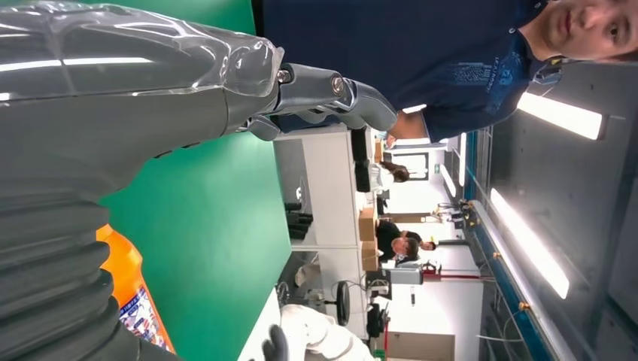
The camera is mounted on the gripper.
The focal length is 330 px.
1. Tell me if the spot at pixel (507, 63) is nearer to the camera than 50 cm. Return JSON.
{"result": false}
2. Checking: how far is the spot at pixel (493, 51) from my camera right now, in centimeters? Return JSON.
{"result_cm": 66.3}
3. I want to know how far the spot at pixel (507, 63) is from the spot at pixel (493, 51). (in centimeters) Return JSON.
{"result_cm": 4.2}
